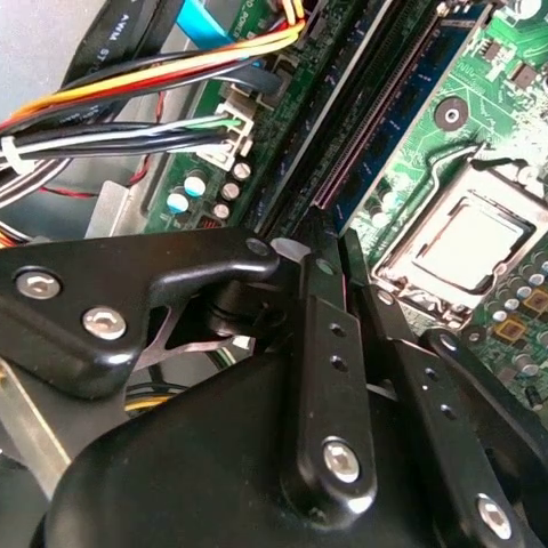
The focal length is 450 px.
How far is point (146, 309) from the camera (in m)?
0.080
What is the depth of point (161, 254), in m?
0.096
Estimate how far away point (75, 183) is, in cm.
18.7
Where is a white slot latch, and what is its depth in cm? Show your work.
Position in the image: (289, 244)
Endpoints: (272, 240), (305, 256)
Apparent span = √((305 − 272)² + (256 − 240)²) = 37 px
Real span ≈ 1.1 cm
Distance = focal length × real span ÷ apparent span = 450 × 1.1 ÷ 37 = 13.4 cm
